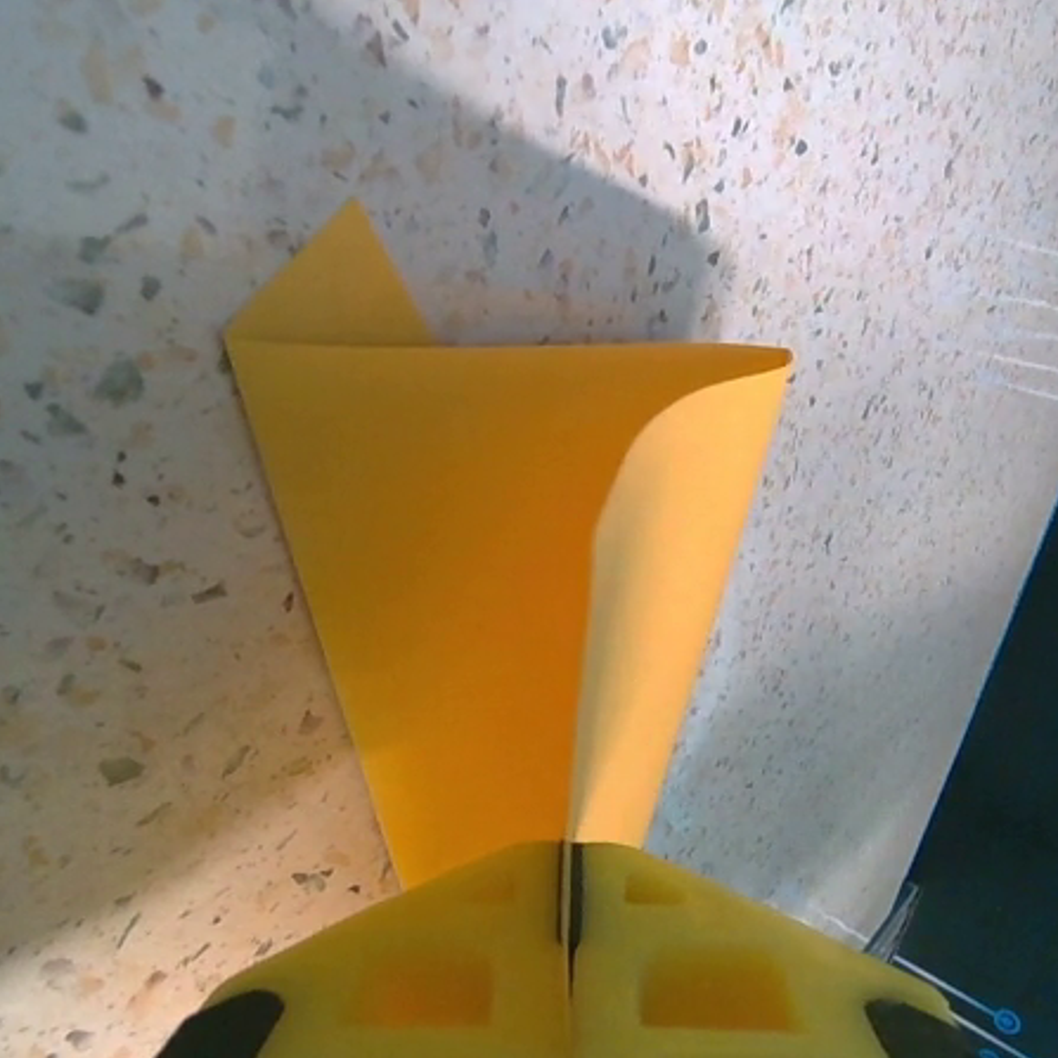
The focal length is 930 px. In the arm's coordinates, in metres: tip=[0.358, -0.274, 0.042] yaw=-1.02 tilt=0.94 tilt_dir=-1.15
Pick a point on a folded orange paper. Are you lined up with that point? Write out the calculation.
Folded orange paper: at (488, 581)
Going straight down, the gripper lands at: (385, 774)
Error right in the image ≈ 0.010 m
Error up in the image ≈ 0.024 m
Image right, in the arm's axes = (cos(yaw), sin(yaw)) = (cos(-1.02), sin(-1.02)) = (0.523, -0.852)
Image up, in the arm's axes = (-sin(yaw), cos(yaw)) = (0.852, 0.523)
Move = error right × image right + error up × image up = 0.010 × (0.523, -0.852) + 0.024 × (0.852, 0.523) = (0.026, 0.004) m
Target = tip + move = (0.358, -0.274) + (0.026, 0.004) = (0.384, -0.270) m
Length of the move = √(0.026² + 0.004²) = 0.026 m
Lined up (within 0.02 m)? 0.026 ≥ 0.02, so no
